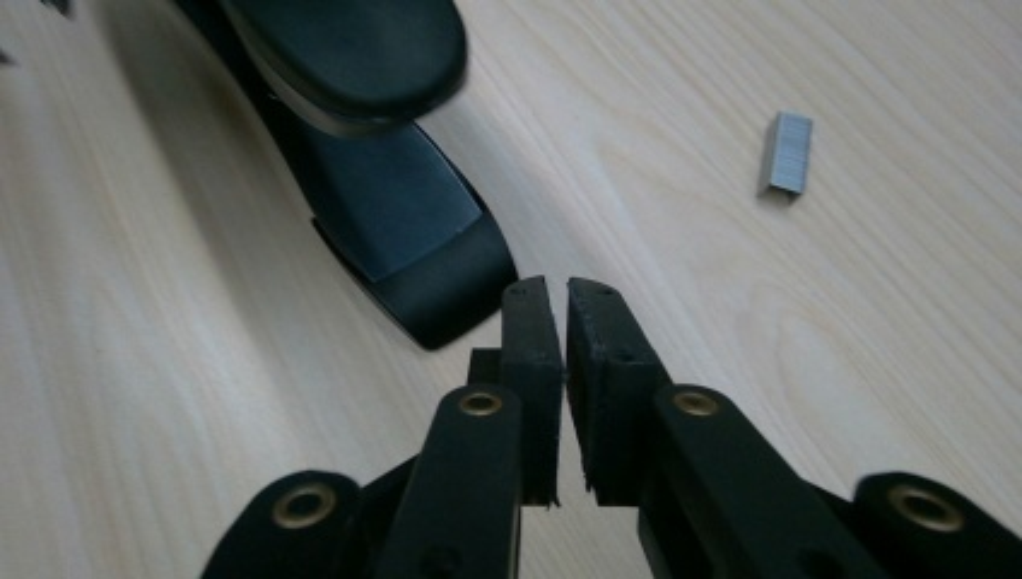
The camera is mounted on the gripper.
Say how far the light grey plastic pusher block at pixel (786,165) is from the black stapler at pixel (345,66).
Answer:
About 16.5cm.
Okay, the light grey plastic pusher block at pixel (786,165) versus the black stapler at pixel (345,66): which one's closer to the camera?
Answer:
The black stapler.
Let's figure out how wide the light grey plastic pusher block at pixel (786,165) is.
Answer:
About 1.4cm.
